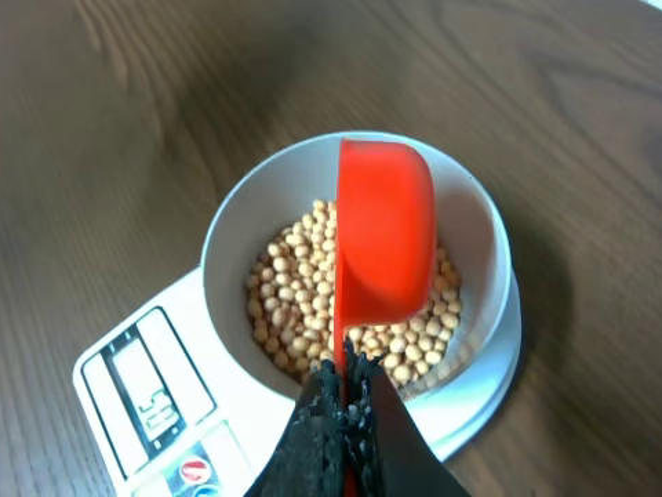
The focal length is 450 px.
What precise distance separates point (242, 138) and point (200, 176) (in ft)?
0.134

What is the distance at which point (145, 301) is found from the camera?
27.3 centimetres

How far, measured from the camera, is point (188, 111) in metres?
0.343

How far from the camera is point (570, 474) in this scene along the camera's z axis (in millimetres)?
203

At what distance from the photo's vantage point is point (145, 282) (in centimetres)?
27.9

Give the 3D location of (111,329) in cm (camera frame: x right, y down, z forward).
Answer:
(-13.1, 4.8, 26.7)

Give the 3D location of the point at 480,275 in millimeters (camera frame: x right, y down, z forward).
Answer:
(61, 11, 183)

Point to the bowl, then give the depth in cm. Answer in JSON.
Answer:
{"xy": [477, 236], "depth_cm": 18.4}

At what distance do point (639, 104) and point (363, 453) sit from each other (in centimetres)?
32.6

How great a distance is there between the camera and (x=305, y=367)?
18.9 cm

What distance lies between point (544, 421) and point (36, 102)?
0.434 m

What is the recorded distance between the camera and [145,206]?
306mm

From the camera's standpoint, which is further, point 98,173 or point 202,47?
point 202,47

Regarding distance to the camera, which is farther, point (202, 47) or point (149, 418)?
point (202, 47)

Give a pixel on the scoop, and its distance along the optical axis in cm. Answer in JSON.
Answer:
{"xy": [384, 227], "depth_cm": 12.7}

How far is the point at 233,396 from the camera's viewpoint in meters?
0.217

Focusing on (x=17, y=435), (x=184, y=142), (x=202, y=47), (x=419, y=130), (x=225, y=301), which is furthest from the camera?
(x=202, y=47)

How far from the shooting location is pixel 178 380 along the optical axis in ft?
0.743
